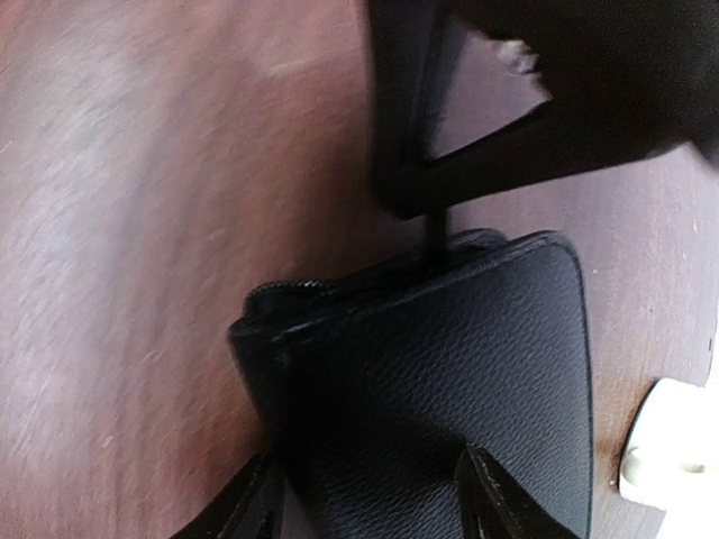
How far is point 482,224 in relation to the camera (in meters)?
0.133

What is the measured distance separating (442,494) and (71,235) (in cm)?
12.0

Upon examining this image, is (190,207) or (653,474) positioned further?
(653,474)

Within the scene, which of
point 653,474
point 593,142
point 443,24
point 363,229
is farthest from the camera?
point 653,474

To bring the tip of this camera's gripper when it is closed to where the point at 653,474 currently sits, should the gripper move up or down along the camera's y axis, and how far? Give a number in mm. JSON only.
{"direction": "down", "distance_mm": 85}

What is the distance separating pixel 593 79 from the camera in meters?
0.037

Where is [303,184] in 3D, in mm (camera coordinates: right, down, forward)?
(-17, -23, 104)

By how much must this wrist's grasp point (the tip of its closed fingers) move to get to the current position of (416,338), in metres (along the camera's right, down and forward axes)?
(0.011, -0.037, 0.001)

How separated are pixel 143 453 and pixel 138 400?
16 millimetres

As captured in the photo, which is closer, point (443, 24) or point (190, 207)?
point (443, 24)

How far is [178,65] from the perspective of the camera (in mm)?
86

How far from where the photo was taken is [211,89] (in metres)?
0.091

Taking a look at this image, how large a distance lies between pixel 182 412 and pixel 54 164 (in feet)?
0.242

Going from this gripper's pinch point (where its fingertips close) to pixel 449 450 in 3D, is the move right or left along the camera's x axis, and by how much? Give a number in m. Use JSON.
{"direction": "right", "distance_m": 0.021}

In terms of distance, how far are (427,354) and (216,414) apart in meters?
0.059

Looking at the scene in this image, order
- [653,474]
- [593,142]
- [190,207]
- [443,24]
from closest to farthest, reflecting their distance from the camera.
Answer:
[593,142] < [443,24] < [190,207] < [653,474]

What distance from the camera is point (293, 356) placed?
3.23 inches

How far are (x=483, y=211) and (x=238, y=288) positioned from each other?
89 mm

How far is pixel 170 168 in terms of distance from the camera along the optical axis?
8.7 cm

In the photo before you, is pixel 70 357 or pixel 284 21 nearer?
pixel 70 357

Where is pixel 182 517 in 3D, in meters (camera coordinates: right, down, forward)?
(-0.054, 0.074, 0.087)

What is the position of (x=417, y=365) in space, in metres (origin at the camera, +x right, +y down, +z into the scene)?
(0.013, 0.025, 0.093)

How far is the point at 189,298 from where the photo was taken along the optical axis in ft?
0.296

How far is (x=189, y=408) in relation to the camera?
9.0 centimetres

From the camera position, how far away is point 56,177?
7.3cm

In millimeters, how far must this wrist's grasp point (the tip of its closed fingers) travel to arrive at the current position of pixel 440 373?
33
